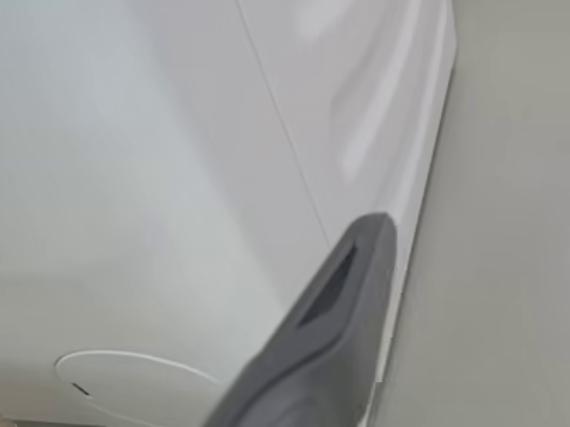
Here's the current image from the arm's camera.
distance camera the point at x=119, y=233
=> 29.6 cm
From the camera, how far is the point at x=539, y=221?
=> 50.6 cm
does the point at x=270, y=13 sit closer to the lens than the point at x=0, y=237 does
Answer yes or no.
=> yes
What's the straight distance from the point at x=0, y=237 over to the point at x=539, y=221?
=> 35.2 cm
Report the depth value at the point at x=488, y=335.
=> 46.2 cm
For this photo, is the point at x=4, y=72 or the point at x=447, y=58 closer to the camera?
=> the point at x=4, y=72
